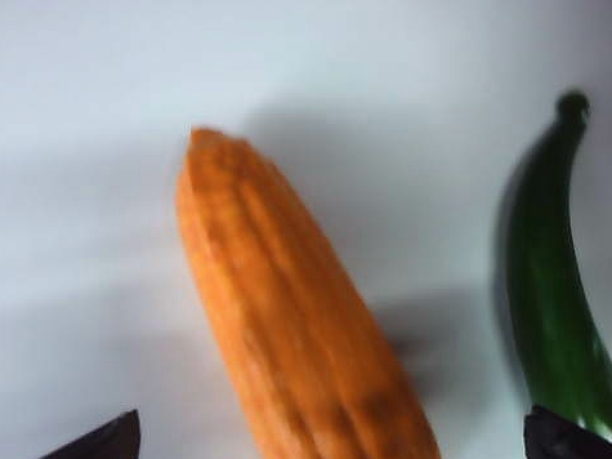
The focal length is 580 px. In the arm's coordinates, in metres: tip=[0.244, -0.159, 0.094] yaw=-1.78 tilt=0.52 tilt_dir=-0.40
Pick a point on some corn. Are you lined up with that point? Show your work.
Corn: at (300, 348)
Going straight down, the gripper lands at: (330, 426)
Offset right in the picture ≈ -0.007 m
Offset up in the picture ≈ 0.019 m
Picture right, in the arm's axes = (cos(yaw), sin(yaw)) = (cos(-1.78), sin(-1.78)) = (-0.208, -0.978)
Picture up, in the arm's axes = (-sin(yaw), cos(yaw)) = (0.978, -0.208)
Move = offset right × picture right + offset up × picture up = -0.007 × (-0.208, -0.978) + 0.019 × (0.978, -0.208) = (0.020, 0.003) m
Target = tip + move = (0.244, -0.159) + (0.020, 0.003) = (0.264, -0.156) m
Distance to move = √(0.020² + 0.003²) = 0.02022 m
Lined up (within 0.02 m)? 0.02022 ≥ 0.02, so no
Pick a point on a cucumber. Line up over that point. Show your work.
Cucumber: at (558, 297)
Going straight down, the gripper lands at: (330, 426)
Offset right in the picture ≈ 0.079 m
Offset up in the picture ≈ 0.039 m
Picture right, in the arm's axes = (cos(yaw), sin(yaw)) = (cos(-1.78), sin(-1.78)) = (-0.208, -0.978)
Picture up, in the arm's axes = (-sin(yaw), cos(yaw)) = (0.978, -0.208)
Move = offset right × picture right + offset up × picture up = 0.079 × (-0.208, -0.978) + 0.039 × (0.978, -0.208) = (0.022, -0.085) m
Target = tip + move = (0.244, -0.159) + (0.022, -0.085) = (0.266, -0.244) m
Distance to move = √(0.022² + (-0.085)²) = 0.088 m
Lined up before the move (within 0.02 m)? 0.088 ≥ 0.02, so no
